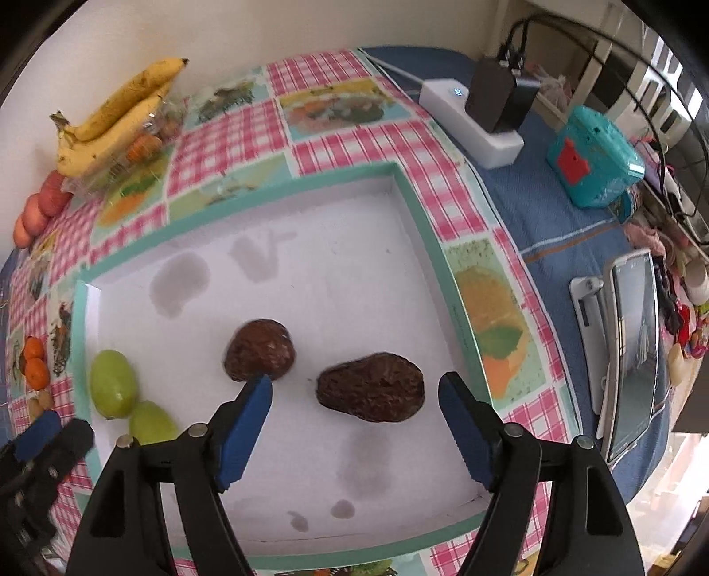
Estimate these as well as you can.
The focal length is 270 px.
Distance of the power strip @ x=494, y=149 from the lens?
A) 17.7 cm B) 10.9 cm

A) 17.7 cm

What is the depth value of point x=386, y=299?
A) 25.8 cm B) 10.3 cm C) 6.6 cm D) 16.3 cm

D) 16.3 cm

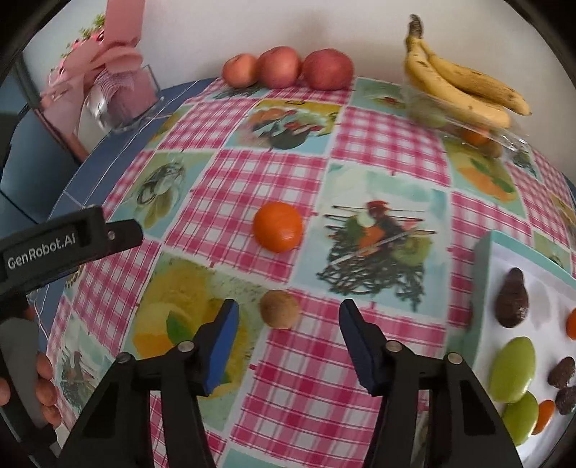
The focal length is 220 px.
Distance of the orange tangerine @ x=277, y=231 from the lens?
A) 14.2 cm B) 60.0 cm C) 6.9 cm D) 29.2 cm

A) 14.2 cm

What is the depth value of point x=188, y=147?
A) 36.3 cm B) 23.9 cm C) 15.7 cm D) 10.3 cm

B) 23.9 cm

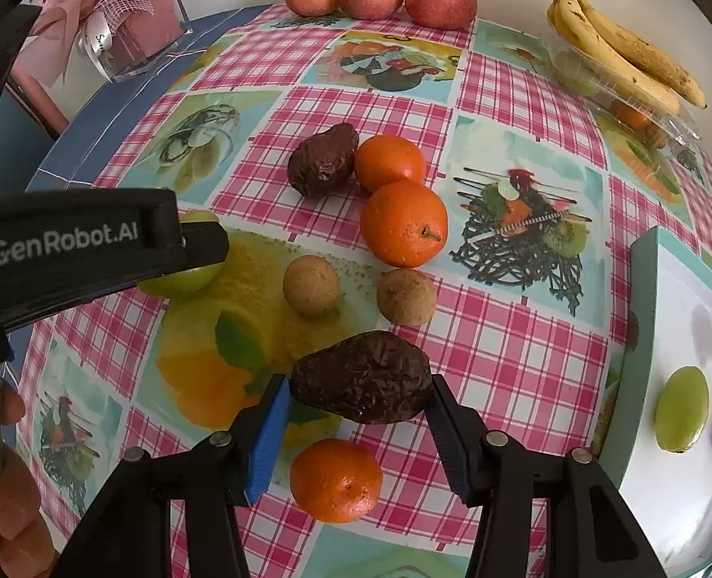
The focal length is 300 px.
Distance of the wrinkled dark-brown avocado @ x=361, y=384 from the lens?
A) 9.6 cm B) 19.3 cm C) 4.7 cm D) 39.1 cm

A) 9.6 cm

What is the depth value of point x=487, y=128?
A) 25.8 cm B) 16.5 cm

B) 16.5 cm

